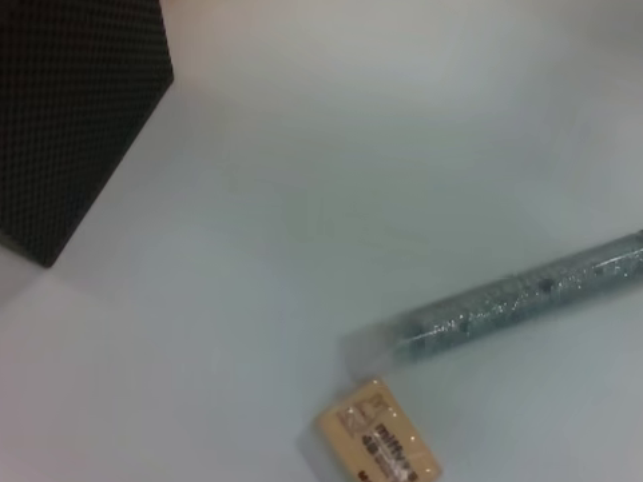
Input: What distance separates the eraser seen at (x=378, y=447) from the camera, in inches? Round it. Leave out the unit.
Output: 9
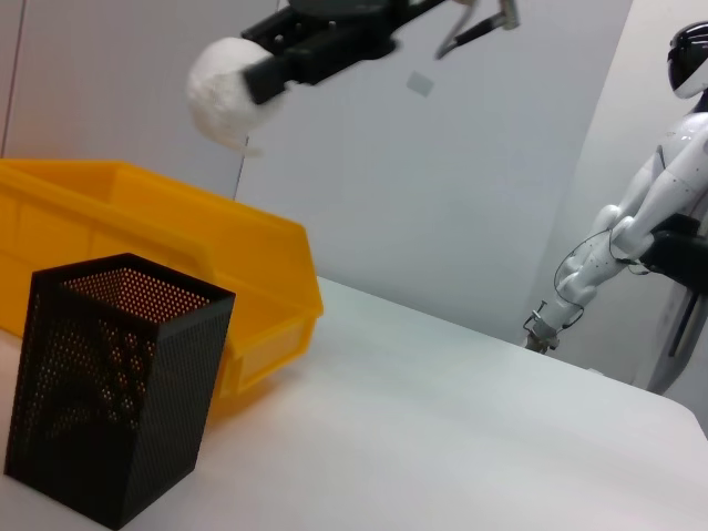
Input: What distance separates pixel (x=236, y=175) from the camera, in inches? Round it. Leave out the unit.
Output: 34
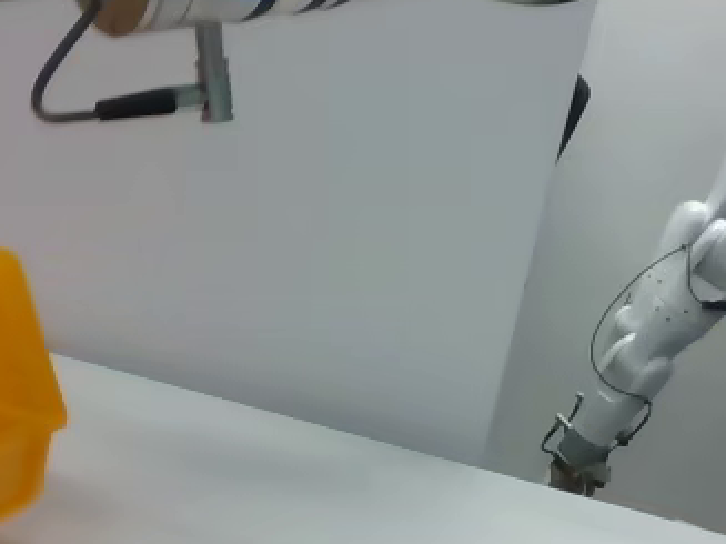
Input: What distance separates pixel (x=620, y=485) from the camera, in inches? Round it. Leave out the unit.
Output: 101
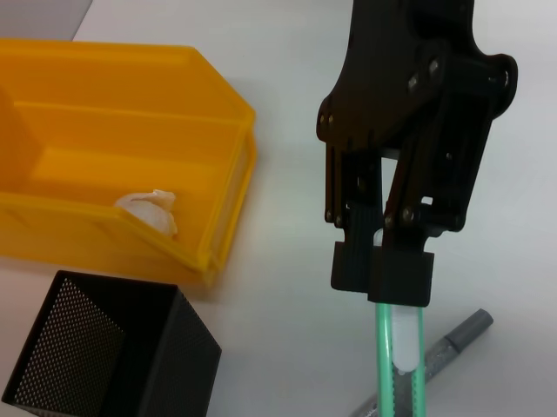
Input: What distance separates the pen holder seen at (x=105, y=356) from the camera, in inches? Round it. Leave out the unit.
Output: 14
